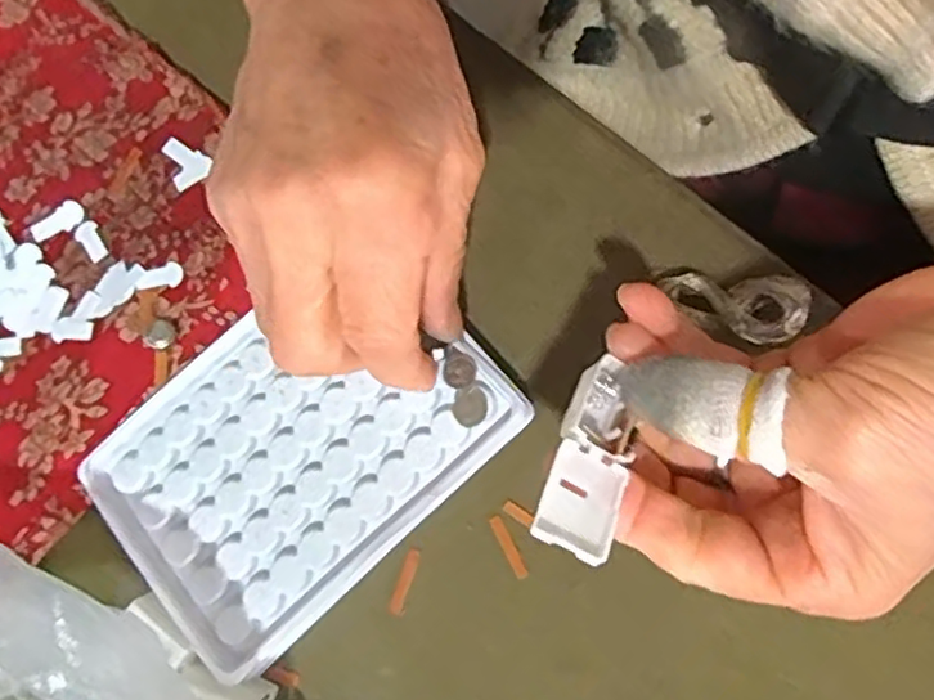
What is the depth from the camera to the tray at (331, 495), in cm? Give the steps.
Edge pixels: (171, 618), (470, 335)
Physical size across the line of sight ≈ 13.8 cm
Size in pixels = √((470 - 171)² + (618 - 335)²) = 412 px
Focal length ≈ 790 px
Depth = focal length · physical size / size in pixels = 790 · 13.8 / 412 = 26.5 cm
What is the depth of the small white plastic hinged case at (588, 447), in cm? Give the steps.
Edge pixels: (623, 362), (566, 550)
Physical size across the line of sight ≈ 5.1 cm
Size in pixels = √((623 - 566)² + (550 - 362)²) = 196 px
Depth = focal length · physical size / size in pixels = 790 · 5.1 / 196 = 20.6 cm
